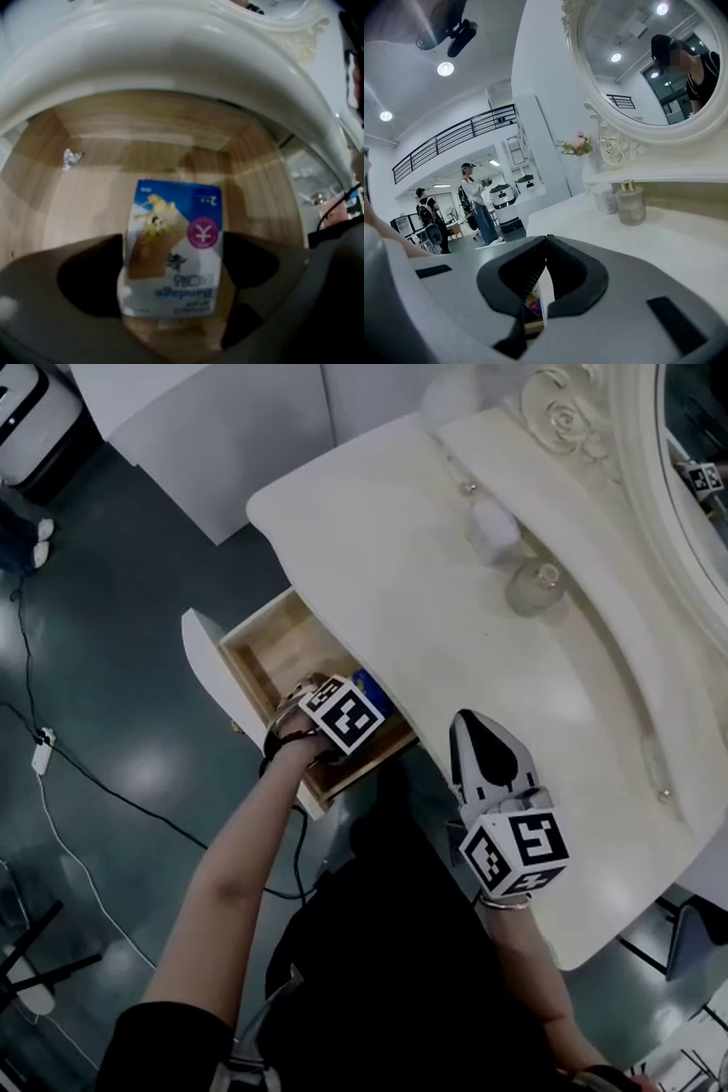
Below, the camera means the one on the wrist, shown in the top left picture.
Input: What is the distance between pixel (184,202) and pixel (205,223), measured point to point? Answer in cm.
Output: approx. 3.0cm
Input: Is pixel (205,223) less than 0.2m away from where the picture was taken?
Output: yes
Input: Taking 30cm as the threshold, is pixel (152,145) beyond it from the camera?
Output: no
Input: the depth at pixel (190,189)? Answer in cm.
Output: approx. 11.5cm
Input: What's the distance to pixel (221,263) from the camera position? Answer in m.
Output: approx. 0.095m
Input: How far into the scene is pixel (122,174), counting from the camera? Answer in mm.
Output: approx. 131mm
